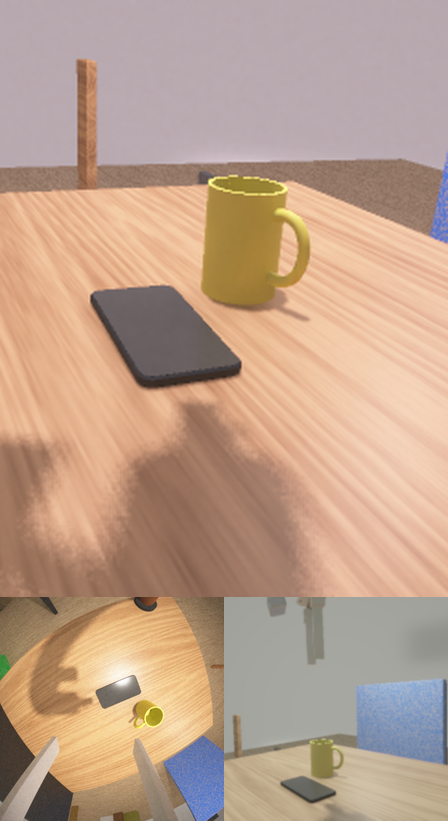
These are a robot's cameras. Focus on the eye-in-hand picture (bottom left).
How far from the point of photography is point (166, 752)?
495 millimetres

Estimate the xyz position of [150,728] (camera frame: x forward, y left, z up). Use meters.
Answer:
(0.445, -0.158, -0.078)

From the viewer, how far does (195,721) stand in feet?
1.519

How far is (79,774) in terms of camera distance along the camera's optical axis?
49.1cm

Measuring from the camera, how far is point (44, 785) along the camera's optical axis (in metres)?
0.393

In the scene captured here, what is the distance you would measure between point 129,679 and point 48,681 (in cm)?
28.5

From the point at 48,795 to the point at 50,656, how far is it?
61.2cm

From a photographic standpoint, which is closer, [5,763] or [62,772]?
[5,763]

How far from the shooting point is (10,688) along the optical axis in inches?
13.54

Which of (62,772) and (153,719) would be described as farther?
(62,772)

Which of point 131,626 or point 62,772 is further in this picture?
point 62,772

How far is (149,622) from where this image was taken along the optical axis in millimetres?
326

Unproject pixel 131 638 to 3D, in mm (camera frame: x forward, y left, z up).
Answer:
(343, -73, 242)

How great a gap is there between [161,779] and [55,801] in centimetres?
204.6

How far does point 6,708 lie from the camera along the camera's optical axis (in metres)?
0.364

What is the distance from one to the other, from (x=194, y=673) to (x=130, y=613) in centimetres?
35.9

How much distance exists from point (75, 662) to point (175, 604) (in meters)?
0.511

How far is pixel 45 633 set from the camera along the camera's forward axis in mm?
957

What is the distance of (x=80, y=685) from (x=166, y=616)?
0.453 meters

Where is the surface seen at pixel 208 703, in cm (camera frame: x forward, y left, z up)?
(44.4, -49.7, 2.8)

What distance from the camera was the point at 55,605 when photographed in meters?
0.855
